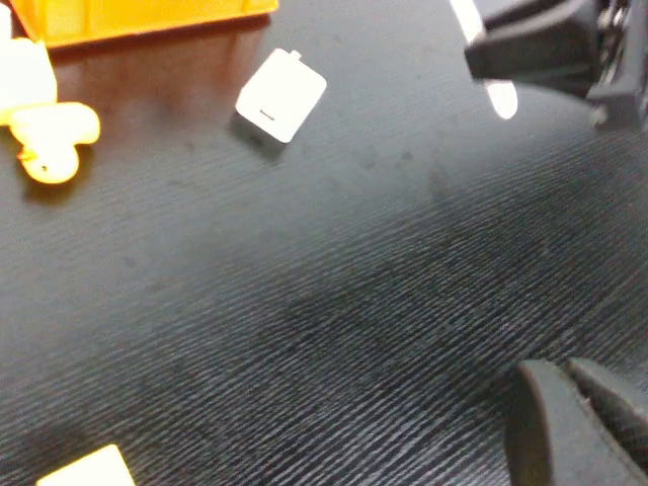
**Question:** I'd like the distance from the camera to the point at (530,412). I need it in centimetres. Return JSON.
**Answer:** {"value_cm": 10.0}

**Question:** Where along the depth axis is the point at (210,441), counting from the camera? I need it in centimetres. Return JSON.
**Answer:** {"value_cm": 34.5}

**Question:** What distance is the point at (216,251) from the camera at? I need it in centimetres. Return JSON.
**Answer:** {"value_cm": 40.2}

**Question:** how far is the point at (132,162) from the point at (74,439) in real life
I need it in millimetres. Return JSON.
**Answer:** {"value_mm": 182}

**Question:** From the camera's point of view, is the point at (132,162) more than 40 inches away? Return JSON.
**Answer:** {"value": false}

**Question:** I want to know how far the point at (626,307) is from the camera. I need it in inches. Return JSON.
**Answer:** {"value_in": 20.3}

